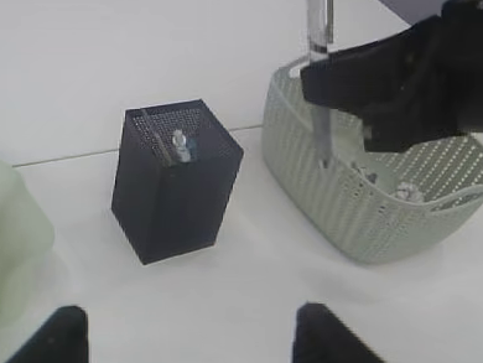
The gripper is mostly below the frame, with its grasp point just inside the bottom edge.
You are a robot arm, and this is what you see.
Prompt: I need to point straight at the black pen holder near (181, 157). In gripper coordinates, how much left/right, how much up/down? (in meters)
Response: Left by 0.004 m, then down by 0.067 m

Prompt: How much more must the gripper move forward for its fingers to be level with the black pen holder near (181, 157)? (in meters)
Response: About 0.320 m

